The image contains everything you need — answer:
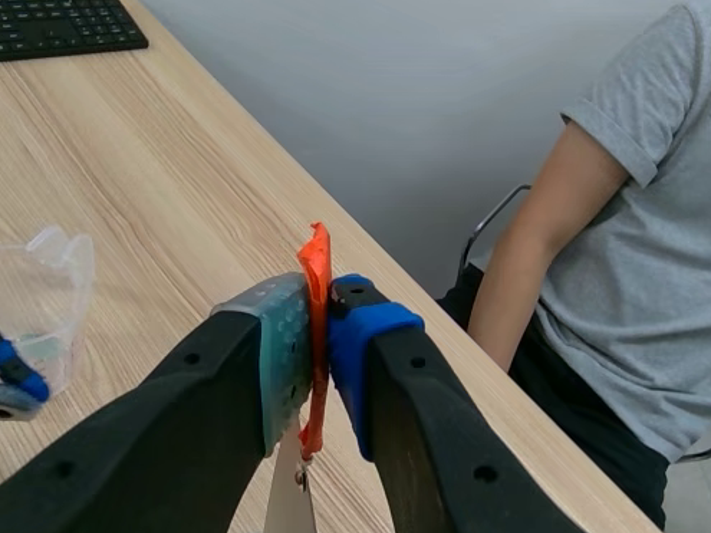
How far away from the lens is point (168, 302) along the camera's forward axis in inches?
19.92

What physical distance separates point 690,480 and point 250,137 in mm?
1424

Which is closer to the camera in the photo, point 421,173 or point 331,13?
point 331,13

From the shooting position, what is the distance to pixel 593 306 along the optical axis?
73.3 centimetres

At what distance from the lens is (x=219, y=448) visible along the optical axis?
8.9 centimetres

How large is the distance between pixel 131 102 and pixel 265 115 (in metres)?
0.320

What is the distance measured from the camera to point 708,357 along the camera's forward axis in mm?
712

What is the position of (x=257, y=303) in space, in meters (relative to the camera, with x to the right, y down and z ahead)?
(-0.018, 0.007, 0.106)

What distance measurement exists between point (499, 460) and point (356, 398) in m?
0.043

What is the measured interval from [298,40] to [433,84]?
0.728 feet

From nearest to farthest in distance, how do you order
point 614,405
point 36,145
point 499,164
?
point 36,145 < point 614,405 < point 499,164

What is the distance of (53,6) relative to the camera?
72.8cm

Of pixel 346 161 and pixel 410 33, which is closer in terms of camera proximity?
pixel 410 33

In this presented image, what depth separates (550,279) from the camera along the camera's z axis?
2.560 ft

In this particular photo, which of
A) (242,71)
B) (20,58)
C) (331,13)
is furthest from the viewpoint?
(242,71)

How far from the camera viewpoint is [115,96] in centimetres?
67.3

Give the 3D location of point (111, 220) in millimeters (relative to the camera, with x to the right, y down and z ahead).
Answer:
(-235, -44, 550)

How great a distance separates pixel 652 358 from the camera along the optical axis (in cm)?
71.6

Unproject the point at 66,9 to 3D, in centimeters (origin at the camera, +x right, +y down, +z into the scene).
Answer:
(-36.8, -32.8, 73.4)

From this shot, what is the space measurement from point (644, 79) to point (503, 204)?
32.7cm

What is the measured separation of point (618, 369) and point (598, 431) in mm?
88

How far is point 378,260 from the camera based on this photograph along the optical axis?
609 mm

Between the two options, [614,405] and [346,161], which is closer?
[614,405]
